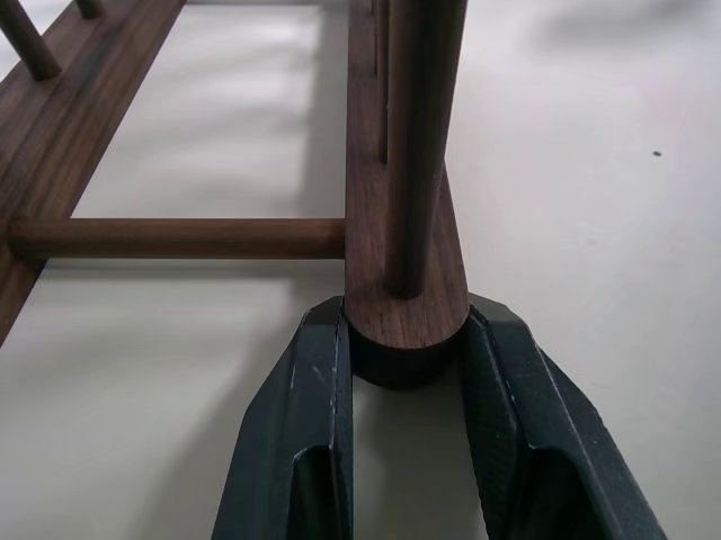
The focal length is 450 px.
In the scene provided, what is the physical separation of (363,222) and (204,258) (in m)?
0.041

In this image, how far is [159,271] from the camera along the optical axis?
112mm

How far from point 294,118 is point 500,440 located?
4.77 inches

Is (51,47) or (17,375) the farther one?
(51,47)

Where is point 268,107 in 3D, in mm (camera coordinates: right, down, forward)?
(-31, -57, 153)

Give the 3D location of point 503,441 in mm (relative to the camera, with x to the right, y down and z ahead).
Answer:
(21, 25, 65)

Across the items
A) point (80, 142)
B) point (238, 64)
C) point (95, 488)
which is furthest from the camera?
point (238, 64)

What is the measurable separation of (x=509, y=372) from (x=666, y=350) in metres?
0.055

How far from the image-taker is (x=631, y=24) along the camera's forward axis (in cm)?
18.2

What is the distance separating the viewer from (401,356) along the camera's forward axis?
80 millimetres

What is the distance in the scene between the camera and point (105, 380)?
0.310 feet

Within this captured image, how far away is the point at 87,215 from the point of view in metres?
0.126

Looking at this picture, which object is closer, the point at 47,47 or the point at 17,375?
the point at 17,375

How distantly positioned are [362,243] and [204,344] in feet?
0.138

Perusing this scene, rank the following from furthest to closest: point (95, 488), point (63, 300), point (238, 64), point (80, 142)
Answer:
point (238, 64), point (80, 142), point (63, 300), point (95, 488)

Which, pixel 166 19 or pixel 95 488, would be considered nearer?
pixel 95 488

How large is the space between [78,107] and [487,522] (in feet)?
0.526

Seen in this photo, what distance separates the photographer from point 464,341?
0.086 metres

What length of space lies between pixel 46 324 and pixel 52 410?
0.075 feet

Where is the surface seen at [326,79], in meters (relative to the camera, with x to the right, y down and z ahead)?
(-0.012, -0.071, 0.162)

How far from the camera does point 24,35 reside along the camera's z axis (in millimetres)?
131

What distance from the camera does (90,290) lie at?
109 millimetres

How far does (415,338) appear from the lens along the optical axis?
0.080 m
